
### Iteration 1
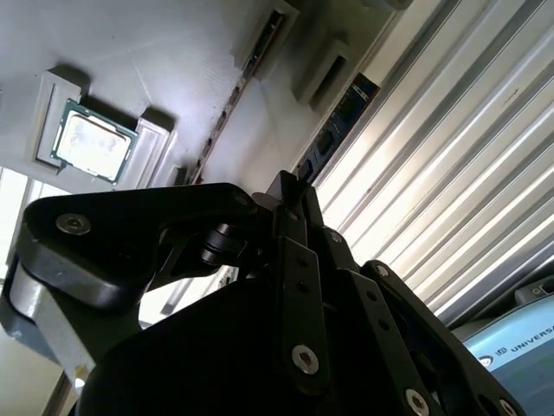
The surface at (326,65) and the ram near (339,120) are 43 mm apart.
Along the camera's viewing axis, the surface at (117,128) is 183 mm out.
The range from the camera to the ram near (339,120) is 135 mm.

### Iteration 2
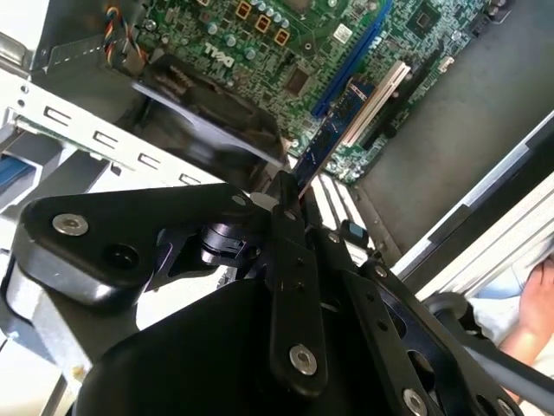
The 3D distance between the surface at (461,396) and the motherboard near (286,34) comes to 282 mm.

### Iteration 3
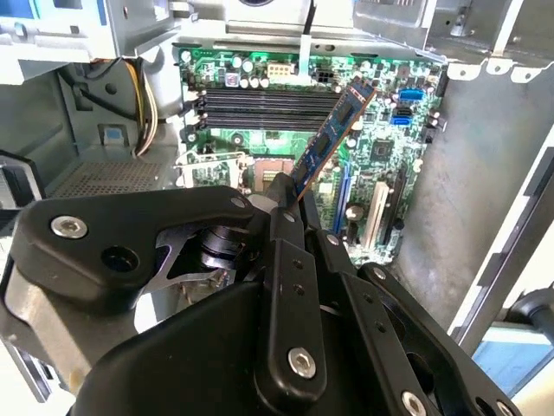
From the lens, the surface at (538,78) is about 223 mm away.
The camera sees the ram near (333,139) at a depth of 141 mm.

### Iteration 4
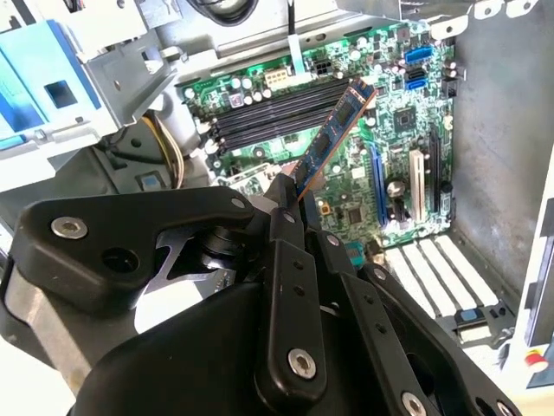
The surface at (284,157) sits 347 mm from the camera.
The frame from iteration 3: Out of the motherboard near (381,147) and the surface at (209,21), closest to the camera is the surface at (209,21).
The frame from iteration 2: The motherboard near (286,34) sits 286 mm from the camera.
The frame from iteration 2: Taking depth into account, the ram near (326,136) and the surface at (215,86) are 134 mm apart.
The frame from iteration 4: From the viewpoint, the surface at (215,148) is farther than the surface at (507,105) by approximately 61 mm.
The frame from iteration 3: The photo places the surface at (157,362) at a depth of 58 mm.
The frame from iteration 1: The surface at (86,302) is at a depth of 68 mm.
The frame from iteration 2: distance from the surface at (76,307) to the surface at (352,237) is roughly 194 mm
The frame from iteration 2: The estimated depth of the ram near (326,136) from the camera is 150 mm.
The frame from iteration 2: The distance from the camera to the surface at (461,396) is 79 mm.
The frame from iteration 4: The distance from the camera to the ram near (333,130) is 145 mm.
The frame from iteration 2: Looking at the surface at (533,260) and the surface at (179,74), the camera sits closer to the surface at (179,74).
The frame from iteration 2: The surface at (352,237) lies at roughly 237 mm from the camera.
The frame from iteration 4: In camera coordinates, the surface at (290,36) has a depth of 277 mm.
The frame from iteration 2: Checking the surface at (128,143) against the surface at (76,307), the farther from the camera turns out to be the surface at (128,143).
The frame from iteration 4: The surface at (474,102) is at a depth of 300 mm.
